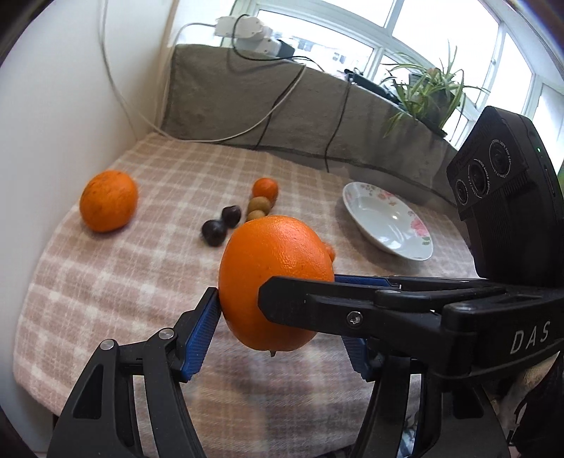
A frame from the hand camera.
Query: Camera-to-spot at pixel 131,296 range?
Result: around 14.8 centimetres
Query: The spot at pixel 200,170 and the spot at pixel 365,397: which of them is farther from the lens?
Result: the spot at pixel 200,170
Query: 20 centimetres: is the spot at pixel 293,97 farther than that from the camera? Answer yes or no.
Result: yes
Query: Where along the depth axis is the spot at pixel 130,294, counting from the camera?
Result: around 14.9 centimetres
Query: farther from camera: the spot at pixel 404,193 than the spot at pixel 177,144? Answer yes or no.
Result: yes
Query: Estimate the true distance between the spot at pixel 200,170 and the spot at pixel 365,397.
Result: around 35.5 centimetres
